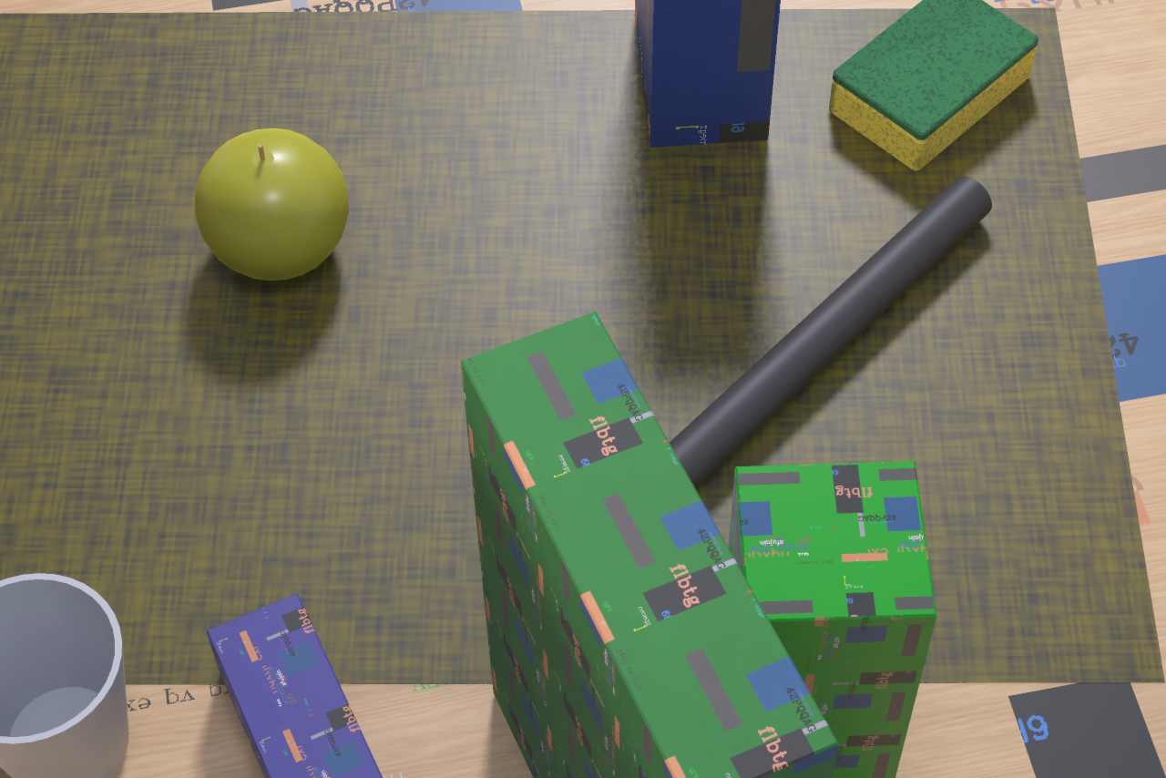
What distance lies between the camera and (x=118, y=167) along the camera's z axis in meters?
1.193

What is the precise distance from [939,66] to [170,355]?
43.9 cm

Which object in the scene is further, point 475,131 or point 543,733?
point 475,131

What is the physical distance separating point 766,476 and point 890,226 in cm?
36.6

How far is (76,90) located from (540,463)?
56.7cm

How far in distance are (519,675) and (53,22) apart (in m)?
0.547

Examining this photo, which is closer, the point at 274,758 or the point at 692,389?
the point at 274,758

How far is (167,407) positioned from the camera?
3.621 ft

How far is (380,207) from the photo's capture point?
1.175 meters

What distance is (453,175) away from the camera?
1187 millimetres

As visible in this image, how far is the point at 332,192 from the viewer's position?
1.111 meters

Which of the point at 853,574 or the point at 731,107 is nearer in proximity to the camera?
the point at 853,574

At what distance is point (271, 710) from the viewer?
3.155 feet

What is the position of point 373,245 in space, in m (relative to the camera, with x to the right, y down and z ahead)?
(-0.111, -0.076, 1.161)

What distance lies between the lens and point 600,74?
4.028 feet

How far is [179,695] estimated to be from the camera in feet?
3.324

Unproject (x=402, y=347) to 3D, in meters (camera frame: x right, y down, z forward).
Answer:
(-0.093, -0.021, 1.123)

